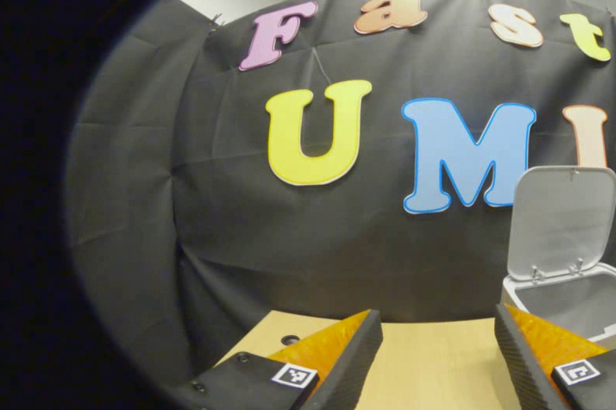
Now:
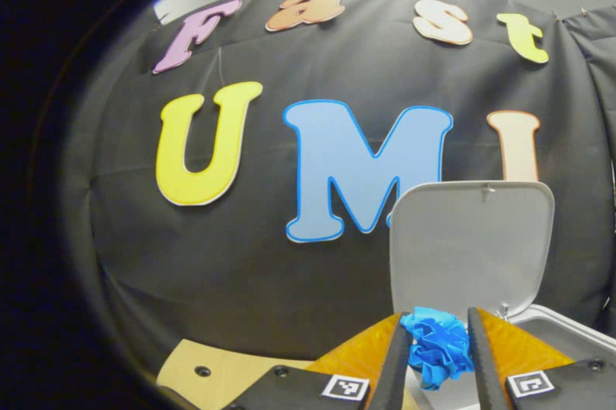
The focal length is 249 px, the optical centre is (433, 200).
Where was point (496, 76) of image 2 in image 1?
[568, 74]
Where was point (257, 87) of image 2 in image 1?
[367, 85]
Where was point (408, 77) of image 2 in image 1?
[496, 77]
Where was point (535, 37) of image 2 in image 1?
[597, 36]
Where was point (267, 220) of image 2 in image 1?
[380, 197]
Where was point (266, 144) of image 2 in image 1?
[379, 133]
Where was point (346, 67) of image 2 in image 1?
[443, 68]
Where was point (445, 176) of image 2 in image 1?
[531, 161]
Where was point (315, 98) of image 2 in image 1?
[425, 96]
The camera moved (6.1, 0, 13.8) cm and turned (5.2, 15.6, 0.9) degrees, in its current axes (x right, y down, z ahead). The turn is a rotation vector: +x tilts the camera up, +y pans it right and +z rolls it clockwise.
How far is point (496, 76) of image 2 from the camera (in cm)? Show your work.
In image 1: (568, 74)
Lens distortion: too large to triangulate
Estimated depth ≈ 64.7 cm
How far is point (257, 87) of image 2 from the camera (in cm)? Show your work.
In image 1: (367, 85)
Lens distortion: too large to triangulate
Estimated depth ≈ 42.7 cm
